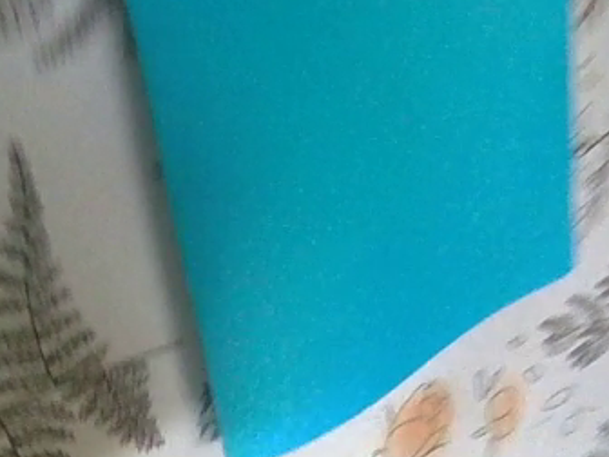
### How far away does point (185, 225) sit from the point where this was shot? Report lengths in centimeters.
10.4

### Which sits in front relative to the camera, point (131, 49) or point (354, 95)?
point (131, 49)

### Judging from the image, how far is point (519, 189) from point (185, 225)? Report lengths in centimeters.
7.7

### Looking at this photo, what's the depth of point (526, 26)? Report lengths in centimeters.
14.0

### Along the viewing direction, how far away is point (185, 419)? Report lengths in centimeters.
11.0

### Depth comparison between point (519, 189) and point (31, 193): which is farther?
point (519, 189)

